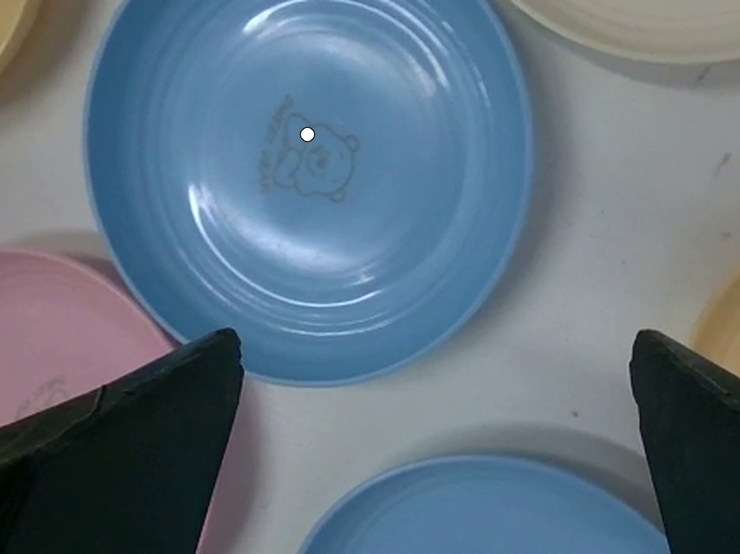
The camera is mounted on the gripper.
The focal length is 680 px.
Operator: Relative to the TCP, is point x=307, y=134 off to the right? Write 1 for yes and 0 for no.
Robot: 0
